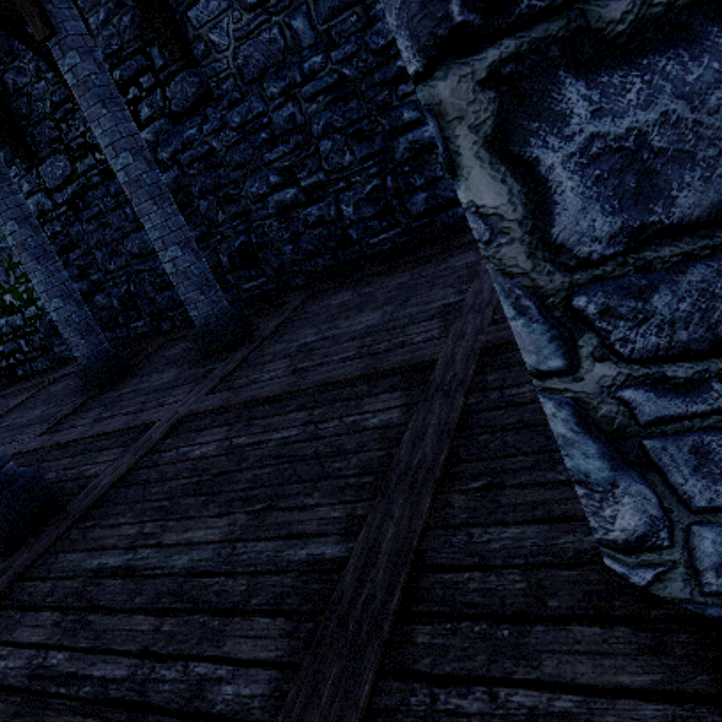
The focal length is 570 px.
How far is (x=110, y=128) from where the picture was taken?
6.12m

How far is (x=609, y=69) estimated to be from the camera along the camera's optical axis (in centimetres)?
109

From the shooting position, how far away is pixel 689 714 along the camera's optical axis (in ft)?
5.46

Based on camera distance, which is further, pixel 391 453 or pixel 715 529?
pixel 391 453

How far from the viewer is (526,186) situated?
1.25 m

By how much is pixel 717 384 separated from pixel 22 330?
46.3 ft

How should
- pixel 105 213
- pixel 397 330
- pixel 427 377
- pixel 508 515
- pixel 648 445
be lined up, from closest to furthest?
pixel 648 445 < pixel 508 515 < pixel 427 377 < pixel 397 330 < pixel 105 213

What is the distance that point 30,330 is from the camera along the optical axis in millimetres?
12385

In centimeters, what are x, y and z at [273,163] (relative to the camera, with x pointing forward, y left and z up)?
(793, 130, 291)

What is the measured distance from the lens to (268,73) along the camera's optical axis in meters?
7.63

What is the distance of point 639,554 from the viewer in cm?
166

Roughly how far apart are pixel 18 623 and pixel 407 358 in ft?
9.85

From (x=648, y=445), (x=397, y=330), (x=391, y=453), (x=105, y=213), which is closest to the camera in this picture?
(x=648, y=445)

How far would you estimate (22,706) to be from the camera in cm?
270

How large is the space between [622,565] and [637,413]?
54 centimetres

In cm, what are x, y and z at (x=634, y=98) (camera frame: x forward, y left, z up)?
(110, -54, 52)

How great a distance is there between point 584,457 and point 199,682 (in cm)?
185

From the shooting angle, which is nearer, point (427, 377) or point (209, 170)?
point (427, 377)

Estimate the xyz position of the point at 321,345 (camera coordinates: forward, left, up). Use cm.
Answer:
(568, 42, 18)

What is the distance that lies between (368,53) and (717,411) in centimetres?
686

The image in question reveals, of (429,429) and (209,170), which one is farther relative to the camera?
(209,170)

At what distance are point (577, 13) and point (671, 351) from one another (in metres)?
0.76

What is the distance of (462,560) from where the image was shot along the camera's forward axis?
8.02 feet
